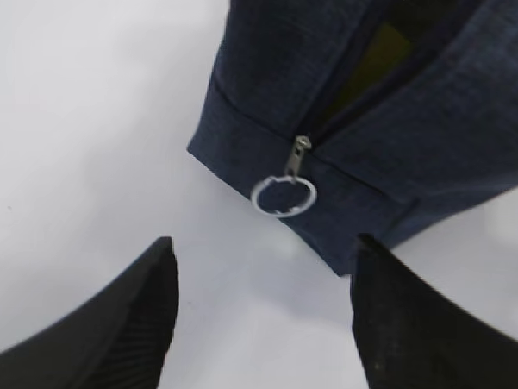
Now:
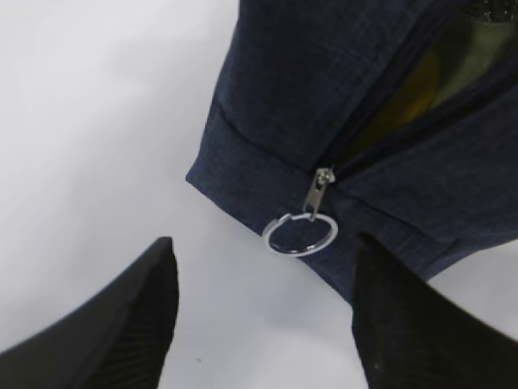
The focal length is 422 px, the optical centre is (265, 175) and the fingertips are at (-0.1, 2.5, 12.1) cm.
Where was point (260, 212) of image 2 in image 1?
[250, 177]
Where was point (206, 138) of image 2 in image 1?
[204, 110]
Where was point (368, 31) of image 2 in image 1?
[333, 16]
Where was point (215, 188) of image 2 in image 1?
[212, 156]
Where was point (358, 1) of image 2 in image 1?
out of view
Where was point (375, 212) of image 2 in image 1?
[345, 176]
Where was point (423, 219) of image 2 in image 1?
[384, 181]
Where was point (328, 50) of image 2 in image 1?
[301, 30]
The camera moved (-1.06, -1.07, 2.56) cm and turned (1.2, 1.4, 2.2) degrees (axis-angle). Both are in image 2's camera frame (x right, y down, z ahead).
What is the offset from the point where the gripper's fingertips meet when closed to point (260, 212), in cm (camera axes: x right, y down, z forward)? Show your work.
In image 1: (250, 177)
Lens distortion: small
With the camera's turn undone = (250, 177) rotated by (-1.2, -1.4, -2.2) degrees = (240, 187)
Parallax in y = 187 - 212 = -25 px
Pixels from centre = 187 - 175 = 12 px
Depth = (focal length × move down - pixels from centre × move ahead) / parallax = (422 × (-1.07) - 12 × 2.56) / (-25) = (-451.54 - 30.72) / (-25) = -482.26 / (-25) = 19.3 cm
Right of the camera = (x - centre x) × depth / focal length = (260 - 265) × 19.3 / 422 = -0.2 cm
Down from the camera = (y - centre y) × depth / focal length = (212 - 175) × 19.3 / 422 = 1.7 cm
From the fingertips = (right, down, depth) - fingertips = (-0.2, 1.7, 19.3) - (-0.1, 2.5, 12.1) = (-0.1, -0.8, 7.2) cm
Is that point where the fingertips would close? no
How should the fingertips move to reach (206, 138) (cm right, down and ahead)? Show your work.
In image 1: (204, 110)
Lens distortion: small
With the camera's turn undone = (204, 110) rotated by (-1.2, -1.4, -2.2) degrees = (191, 121)
Parallax in y = 121 - 138 = -17 px
Pixels from centre = 121 - 175 = -54 px
Depth = (focal length × move down - pixels from centre × move ahead) / parallax = (422 × (-1.07) - (-54) × 2.56) / (-17) = (-451.54 - (-138.24)) / (-17) = -313.3 / (-17) = 18.4 cm
Right of the camera = (x - centre x) × depth / focal length = (206 - 265) × 18.4 / 422 = -2.6 cm
Down from the camera = (y - centre y) × depth / focal length = (138 - 175) × 18.4 / 422 = -1.6 cm
From the fingertips = (right, down, depth) - fingertips = (-2.6, -1.6, 18.4) - (-0.1, 2.5, 12.1) = (-2.5, -4.1, 6.3) cm
Is that point where the fingertips would close? no
